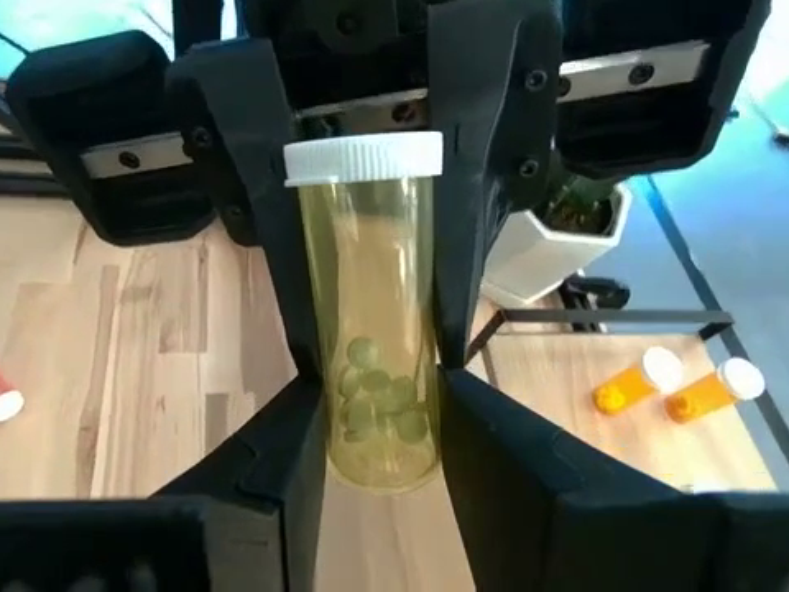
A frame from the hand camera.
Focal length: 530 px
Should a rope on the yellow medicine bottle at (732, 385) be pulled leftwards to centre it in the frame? yes
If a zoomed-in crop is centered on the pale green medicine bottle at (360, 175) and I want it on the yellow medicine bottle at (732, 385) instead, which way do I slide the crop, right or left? right
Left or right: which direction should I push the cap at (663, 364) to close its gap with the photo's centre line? left
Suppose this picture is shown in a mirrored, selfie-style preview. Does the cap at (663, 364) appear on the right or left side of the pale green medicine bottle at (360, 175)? left
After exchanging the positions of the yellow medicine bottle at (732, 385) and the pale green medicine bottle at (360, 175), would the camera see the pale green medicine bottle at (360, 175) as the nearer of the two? no
